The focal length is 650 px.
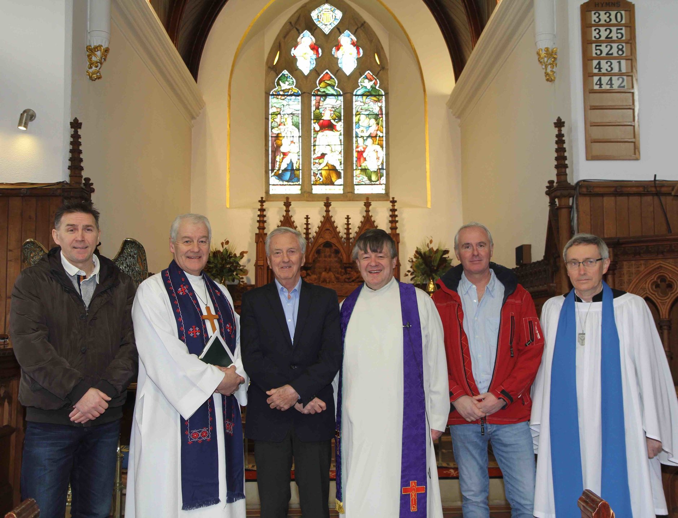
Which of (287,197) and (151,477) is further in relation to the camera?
(287,197)

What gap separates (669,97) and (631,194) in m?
1.00

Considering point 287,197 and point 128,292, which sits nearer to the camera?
point 128,292

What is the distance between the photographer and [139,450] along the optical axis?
118 inches

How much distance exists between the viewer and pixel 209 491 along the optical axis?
3008 mm

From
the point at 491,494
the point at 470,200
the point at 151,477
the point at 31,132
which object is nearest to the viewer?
the point at 151,477

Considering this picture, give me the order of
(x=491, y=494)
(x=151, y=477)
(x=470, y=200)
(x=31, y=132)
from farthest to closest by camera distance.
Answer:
(x=470, y=200) → (x=31, y=132) → (x=491, y=494) → (x=151, y=477)

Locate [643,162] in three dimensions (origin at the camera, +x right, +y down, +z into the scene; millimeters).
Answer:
(2720, -865, 5770)

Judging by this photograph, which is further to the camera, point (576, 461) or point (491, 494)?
point (491, 494)

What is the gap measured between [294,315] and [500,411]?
1.09m

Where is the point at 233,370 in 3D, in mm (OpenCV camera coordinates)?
(-499, 525, 3047)

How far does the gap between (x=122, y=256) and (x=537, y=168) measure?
14.1 ft

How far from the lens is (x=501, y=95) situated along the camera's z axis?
8.23 meters

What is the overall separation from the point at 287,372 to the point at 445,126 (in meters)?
8.37

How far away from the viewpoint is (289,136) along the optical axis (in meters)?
11.1

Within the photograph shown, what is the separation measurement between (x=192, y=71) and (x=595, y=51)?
6732 mm

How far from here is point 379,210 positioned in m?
10.5

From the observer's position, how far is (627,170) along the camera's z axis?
226 inches

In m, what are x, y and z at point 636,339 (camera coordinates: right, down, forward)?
(1.37, 0.37, 2.98)

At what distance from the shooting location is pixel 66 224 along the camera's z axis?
2959 millimetres

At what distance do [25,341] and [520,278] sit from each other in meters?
5.24

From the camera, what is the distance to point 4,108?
567 cm

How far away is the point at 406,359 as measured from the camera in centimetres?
315
